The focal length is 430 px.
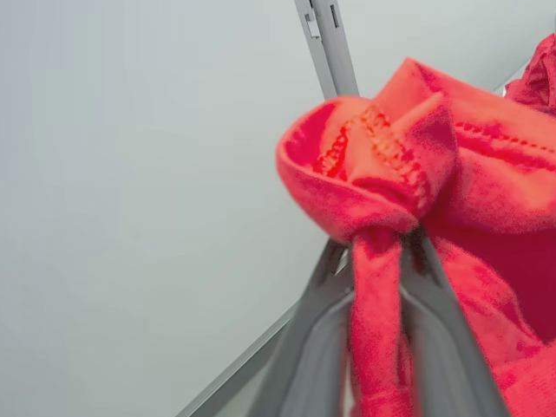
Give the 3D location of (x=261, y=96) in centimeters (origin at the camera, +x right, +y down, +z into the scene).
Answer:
(-2.1, -16.4, 63.9)

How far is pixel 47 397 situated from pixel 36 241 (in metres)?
0.200

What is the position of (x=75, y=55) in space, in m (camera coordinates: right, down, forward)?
(-0.211, -0.162, 0.498)

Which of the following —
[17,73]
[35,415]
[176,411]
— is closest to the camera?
[17,73]

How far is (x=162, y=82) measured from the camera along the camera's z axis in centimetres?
55.6

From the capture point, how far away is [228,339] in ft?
2.303

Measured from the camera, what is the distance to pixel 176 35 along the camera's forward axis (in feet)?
1.814

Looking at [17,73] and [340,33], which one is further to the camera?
[340,33]

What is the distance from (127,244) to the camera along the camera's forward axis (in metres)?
0.574

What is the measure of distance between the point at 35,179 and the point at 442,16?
77.5 centimetres

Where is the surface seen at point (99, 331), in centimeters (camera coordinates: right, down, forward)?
(-22.4, 15.8, 57.7)

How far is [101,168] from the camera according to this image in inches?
21.18

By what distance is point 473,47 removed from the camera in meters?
0.926

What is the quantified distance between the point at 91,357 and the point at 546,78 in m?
0.666

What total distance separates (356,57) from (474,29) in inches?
15.42

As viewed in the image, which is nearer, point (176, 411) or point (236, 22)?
point (236, 22)

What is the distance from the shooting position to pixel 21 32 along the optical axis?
1.529ft

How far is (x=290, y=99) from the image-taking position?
669mm

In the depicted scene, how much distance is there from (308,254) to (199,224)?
0.220m

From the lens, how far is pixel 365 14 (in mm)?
716

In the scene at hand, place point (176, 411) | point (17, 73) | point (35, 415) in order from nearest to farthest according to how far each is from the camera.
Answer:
1. point (17, 73)
2. point (35, 415)
3. point (176, 411)

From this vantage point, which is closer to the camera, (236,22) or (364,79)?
(236,22)

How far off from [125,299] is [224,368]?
0.219 metres
